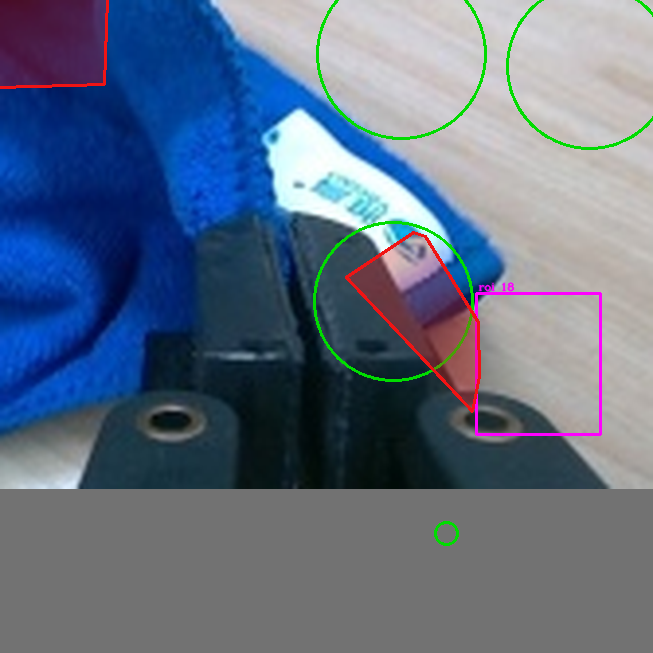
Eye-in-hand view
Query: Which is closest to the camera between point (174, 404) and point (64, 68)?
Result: Point (174, 404) is closest.
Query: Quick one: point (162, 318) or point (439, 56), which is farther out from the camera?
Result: Point (439, 56) lies farther out.
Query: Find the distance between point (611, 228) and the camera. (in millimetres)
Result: Its depth is about 202 millimeters.
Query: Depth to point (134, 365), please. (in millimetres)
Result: That's 161 millimeters.
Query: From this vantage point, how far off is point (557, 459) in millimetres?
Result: It's roughly 67 millimeters from the lens.
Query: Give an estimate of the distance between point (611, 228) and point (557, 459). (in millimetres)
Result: That's roughly 144 millimeters.
